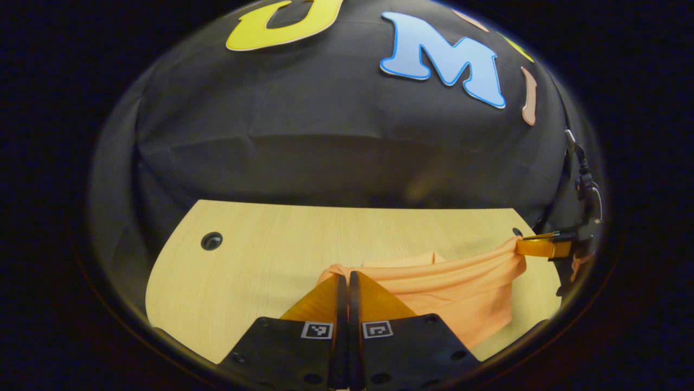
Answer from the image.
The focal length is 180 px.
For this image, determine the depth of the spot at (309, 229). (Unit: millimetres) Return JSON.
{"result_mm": 377}
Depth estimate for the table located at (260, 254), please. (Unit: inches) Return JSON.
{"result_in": 11.9}
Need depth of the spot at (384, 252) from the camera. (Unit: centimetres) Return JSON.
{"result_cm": 34.0}
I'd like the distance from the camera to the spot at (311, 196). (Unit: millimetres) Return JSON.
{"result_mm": 445}
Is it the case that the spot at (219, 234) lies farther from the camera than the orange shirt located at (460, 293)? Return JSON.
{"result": true}
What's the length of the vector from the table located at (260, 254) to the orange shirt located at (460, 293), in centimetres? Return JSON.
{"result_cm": 37.7}
